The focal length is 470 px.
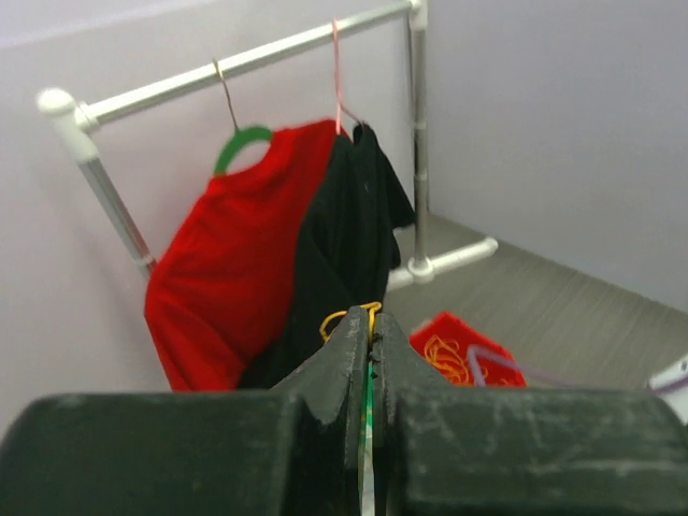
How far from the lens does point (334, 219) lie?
56.4 centimetres

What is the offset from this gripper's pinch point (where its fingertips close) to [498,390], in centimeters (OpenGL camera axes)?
(0.4, 0.9, 11.5)

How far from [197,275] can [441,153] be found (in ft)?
2.382

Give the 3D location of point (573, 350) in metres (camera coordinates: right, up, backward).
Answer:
(0.405, -0.164, -0.790)

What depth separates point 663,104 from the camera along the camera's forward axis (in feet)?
2.313

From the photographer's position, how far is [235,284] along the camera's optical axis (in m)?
0.619

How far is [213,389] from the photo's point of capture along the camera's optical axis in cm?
60.5

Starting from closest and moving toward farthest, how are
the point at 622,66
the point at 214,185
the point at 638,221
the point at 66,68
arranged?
1. the point at 214,185
2. the point at 66,68
3. the point at 622,66
4. the point at 638,221

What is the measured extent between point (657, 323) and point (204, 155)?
0.844 metres

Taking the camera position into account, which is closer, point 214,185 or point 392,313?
point 214,185

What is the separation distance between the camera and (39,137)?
0.592m

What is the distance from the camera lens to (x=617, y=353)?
0.771 m

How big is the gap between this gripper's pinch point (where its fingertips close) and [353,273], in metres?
0.593

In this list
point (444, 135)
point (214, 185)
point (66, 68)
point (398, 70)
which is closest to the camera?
point (214, 185)

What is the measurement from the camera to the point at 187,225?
53.2 cm

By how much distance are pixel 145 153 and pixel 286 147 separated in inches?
8.65

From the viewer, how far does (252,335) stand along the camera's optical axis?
0.701m

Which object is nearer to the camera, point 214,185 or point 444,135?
point 214,185

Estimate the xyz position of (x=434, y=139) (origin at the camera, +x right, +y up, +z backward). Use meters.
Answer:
(0.216, 0.281, -1.087)

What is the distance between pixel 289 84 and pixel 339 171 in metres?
0.341

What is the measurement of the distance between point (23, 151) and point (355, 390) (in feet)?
2.139

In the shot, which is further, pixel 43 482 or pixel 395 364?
pixel 395 364

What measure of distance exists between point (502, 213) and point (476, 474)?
109.0 centimetres

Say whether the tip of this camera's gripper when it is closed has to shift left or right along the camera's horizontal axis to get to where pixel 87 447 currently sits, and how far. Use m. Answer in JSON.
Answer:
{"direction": "left", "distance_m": 0.026}

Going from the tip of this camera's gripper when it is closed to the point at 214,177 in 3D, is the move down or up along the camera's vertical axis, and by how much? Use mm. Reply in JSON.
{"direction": "up", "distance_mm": 111}

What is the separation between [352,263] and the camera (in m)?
0.733

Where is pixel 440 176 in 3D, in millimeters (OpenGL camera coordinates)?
(239, 200, -1136)
